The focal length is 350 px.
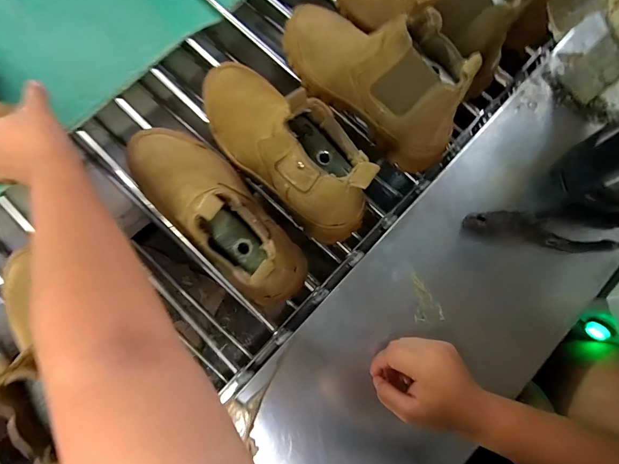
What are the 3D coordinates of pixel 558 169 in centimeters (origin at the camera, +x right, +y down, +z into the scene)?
(31.9, -7.8, 45.4)

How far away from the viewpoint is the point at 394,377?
0.378 m

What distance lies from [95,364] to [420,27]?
0.438m

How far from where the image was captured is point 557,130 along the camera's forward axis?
48.8 cm

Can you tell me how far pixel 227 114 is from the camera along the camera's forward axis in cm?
45.4

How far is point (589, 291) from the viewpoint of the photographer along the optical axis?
441 mm

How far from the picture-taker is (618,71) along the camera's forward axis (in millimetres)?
434

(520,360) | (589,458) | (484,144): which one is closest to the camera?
(589,458)

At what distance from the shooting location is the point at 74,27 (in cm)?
56.4

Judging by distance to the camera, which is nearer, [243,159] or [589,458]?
[589,458]

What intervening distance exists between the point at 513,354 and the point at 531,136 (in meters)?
0.292

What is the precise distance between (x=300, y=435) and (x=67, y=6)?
784 millimetres

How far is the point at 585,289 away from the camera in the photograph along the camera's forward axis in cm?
44.3

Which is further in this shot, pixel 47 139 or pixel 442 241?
pixel 442 241

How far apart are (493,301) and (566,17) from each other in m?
0.383

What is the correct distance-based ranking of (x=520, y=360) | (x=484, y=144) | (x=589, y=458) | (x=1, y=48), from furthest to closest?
(x=1, y=48) → (x=484, y=144) → (x=520, y=360) → (x=589, y=458)

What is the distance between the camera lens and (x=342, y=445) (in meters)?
0.551

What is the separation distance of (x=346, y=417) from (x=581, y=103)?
579 mm

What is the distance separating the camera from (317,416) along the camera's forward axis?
567mm

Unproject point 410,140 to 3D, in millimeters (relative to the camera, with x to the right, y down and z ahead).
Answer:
(129, -115, 451)

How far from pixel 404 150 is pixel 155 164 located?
317 mm

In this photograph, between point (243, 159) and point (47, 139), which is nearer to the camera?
point (47, 139)

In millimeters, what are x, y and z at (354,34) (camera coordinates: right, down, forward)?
(52, -229, 422)
